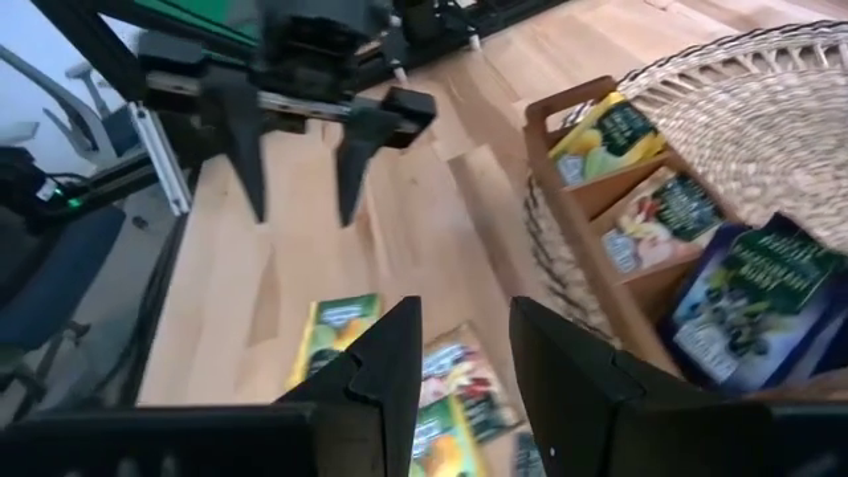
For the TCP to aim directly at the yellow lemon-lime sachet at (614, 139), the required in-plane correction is 11.5 cm right and 1.6 cm up.
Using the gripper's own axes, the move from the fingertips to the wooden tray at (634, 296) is 9.7 cm right, 5.4 cm down and 10.9 cm forward.
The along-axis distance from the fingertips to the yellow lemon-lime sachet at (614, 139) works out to 20.6 cm.
